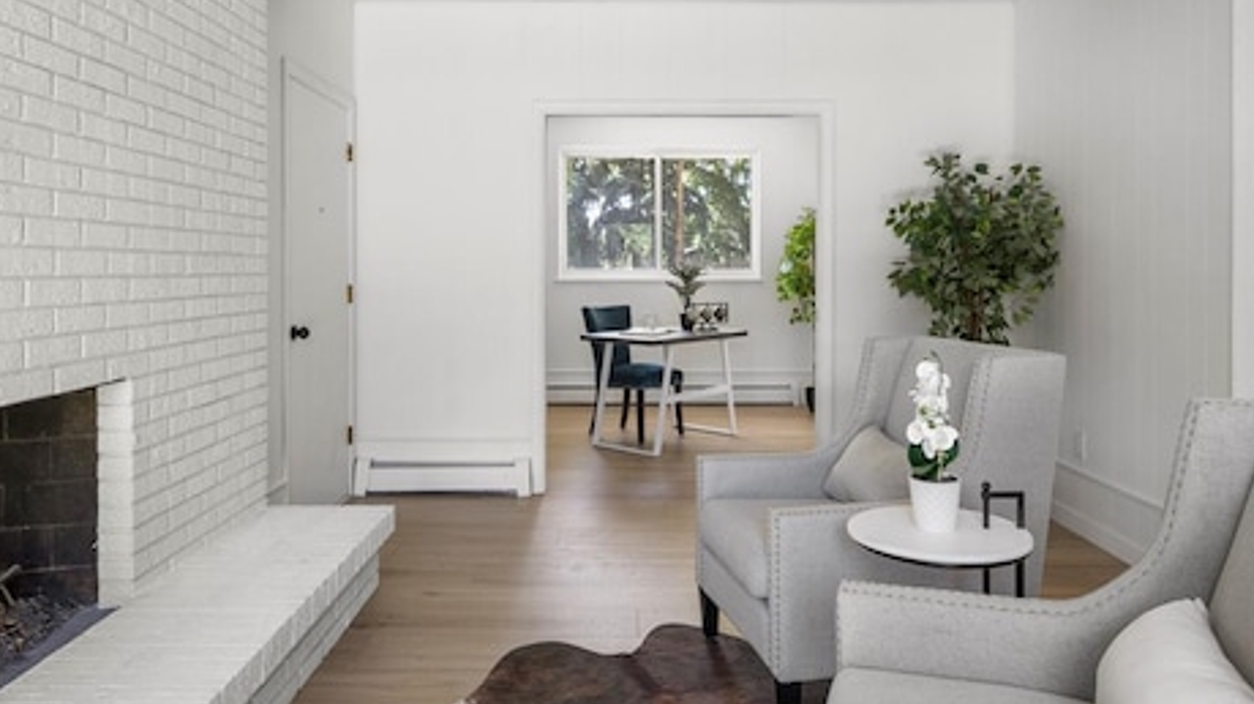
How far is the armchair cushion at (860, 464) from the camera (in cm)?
308.4
